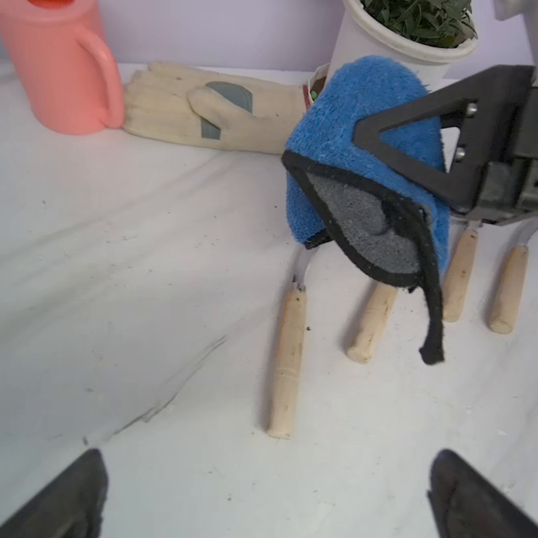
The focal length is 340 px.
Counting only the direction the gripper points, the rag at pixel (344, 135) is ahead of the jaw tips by 16.1 cm.
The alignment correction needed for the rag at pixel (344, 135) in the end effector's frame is 4.3 cm right and 6.6 cm up.
